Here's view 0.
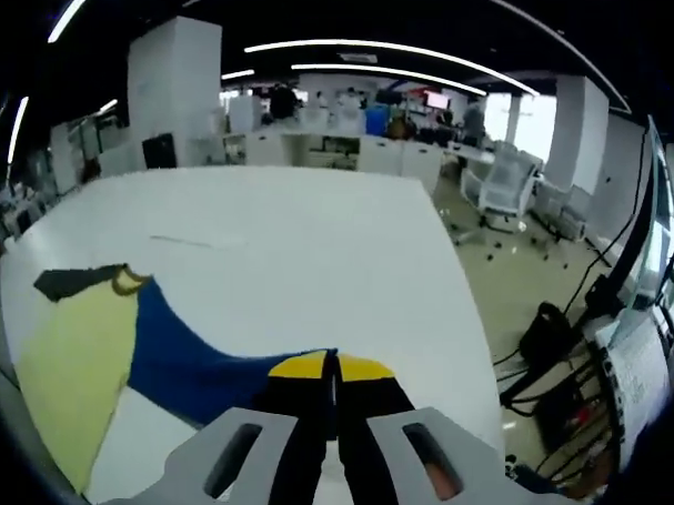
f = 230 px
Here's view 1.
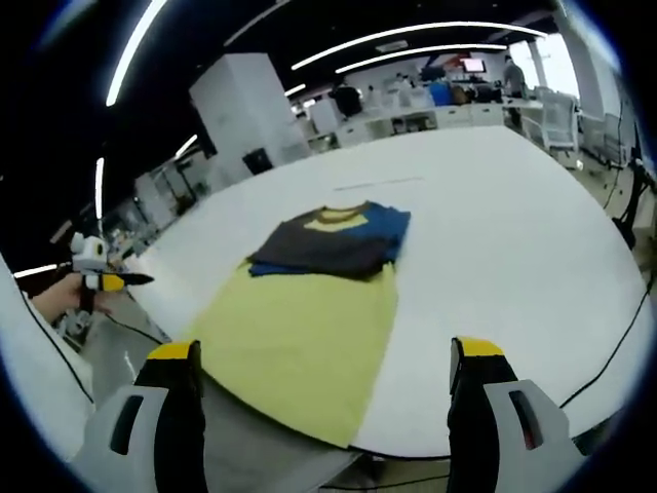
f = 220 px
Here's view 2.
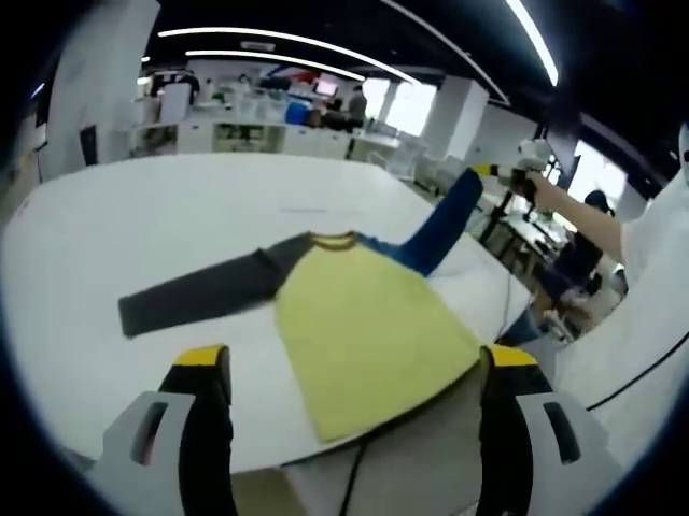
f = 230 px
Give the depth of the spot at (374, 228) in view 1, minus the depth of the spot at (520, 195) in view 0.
-1.12 m.
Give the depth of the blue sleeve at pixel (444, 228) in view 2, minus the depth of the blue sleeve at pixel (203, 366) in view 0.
0.27 m.
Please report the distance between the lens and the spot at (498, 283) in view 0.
1.51 m.
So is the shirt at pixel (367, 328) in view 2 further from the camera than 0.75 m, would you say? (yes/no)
No.
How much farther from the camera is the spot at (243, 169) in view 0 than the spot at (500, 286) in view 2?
0.30 m.
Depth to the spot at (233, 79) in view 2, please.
5.29 m.
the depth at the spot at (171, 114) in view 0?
1.95 m.
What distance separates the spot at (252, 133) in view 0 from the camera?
2.08 m.
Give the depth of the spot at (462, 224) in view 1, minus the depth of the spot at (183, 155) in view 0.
-2.02 m.
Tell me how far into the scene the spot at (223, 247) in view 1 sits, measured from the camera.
0.64 m.
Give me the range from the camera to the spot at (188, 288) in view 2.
0.32 m.
